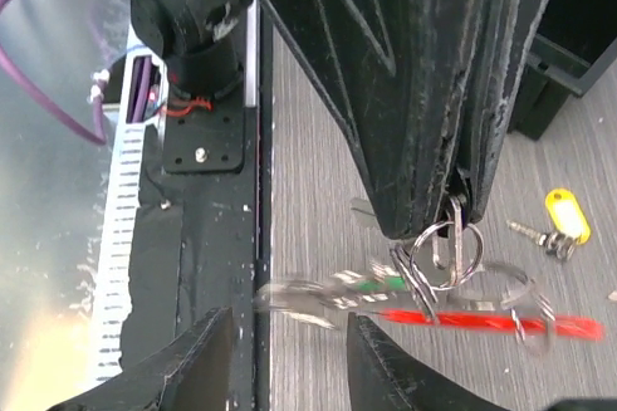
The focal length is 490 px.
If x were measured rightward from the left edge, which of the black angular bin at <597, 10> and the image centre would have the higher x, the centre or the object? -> The object.
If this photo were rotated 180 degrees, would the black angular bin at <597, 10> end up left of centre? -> Yes.
